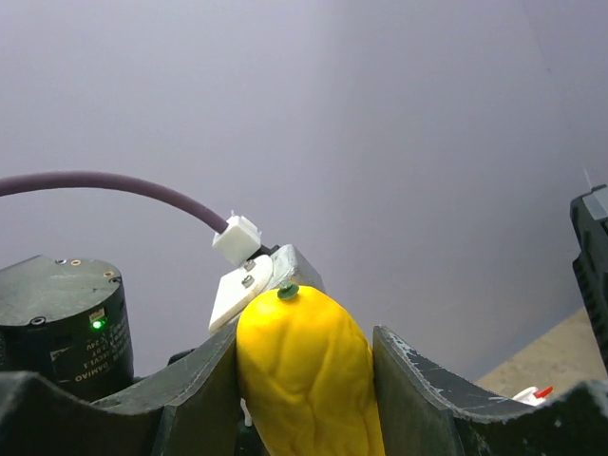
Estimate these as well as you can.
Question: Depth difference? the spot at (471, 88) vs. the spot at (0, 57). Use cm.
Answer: ~14.7 cm

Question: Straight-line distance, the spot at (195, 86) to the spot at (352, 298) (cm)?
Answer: ~38.2 cm

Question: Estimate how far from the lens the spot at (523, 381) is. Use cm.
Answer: ~59.1 cm

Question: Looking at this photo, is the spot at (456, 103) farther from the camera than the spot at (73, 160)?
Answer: yes

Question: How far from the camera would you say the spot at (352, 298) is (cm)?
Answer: ~63.2 cm

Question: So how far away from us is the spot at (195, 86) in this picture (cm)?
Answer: ~57.2 cm

